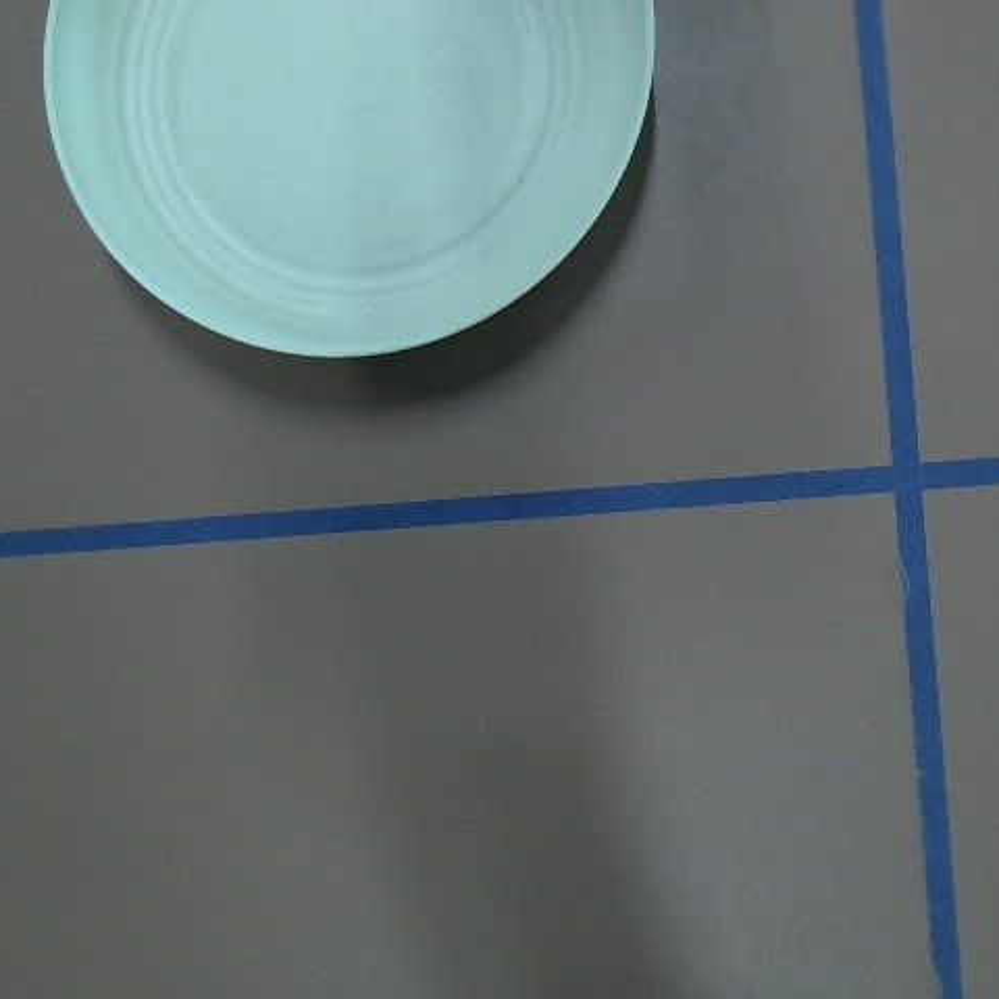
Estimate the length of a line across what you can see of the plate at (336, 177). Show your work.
Real size ≈ 20.9 cm
Edge pixels: (65, 177), (619, 177)
Size in the image = 619 − 65 = 554 px
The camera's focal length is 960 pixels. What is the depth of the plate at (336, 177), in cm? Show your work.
Depth = focal length × real size / size in the image = 960 × 20.9 / 554 = 36.2 cm
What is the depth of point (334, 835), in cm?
38.1
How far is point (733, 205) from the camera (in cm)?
37.2
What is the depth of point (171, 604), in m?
0.387
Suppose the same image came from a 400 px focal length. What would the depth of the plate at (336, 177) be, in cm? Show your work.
Depth = focal length × real size / size in the image = 400 × 20.9 / 554 = 15.1 cm
